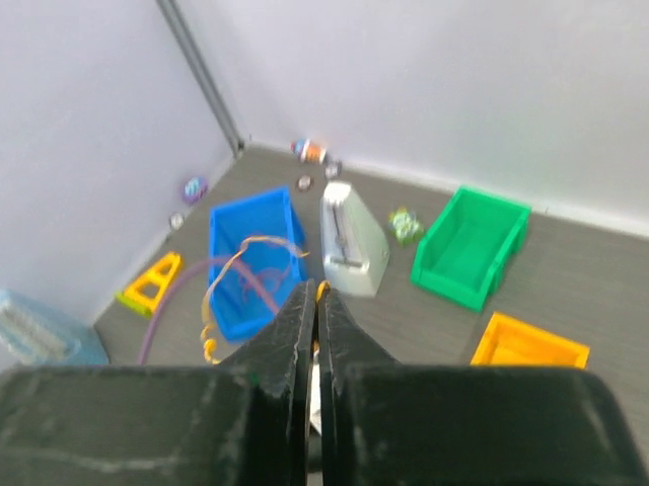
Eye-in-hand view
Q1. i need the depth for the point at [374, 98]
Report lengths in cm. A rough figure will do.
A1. 80 centimeters

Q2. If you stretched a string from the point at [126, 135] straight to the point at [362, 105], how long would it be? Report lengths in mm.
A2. 476 millimeters

